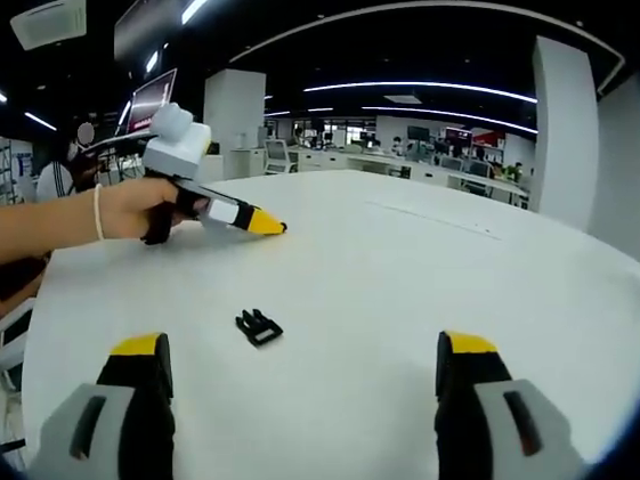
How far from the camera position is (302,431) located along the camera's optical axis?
0.086 metres

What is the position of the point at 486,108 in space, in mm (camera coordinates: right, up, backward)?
(3651, 2756, -3639)

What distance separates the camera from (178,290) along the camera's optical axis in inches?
7.03

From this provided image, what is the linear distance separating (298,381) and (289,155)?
11.573 feet

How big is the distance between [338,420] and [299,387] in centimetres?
2.9

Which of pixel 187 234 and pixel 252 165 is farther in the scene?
pixel 252 165

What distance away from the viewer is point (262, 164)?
371.4 cm

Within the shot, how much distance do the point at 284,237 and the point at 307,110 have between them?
6100 millimetres

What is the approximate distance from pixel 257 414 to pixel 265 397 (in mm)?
12

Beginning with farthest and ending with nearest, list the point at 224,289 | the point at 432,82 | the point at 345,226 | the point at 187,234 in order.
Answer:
the point at 432,82 > the point at 345,226 > the point at 187,234 > the point at 224,289

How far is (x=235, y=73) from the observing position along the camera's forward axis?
12.877 feet

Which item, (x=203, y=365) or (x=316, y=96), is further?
(x=316, y=96)

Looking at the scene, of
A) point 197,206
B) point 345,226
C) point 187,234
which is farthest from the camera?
point 345,226

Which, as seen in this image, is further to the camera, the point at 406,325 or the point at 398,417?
the point at 406,325

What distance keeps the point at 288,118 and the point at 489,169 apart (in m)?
4.823

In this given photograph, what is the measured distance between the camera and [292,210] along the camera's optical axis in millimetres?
453

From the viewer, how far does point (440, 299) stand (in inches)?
7.96

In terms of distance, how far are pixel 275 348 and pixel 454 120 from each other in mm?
5934

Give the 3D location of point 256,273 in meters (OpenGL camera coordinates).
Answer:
(-0.061, -0.032, -0.224)

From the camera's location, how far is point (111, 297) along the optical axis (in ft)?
0.477

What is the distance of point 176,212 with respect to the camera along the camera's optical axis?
0.789 ft

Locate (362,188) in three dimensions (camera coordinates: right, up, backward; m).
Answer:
(0.134, 0.161, -0.736)

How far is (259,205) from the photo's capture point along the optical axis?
46.6 centimetres
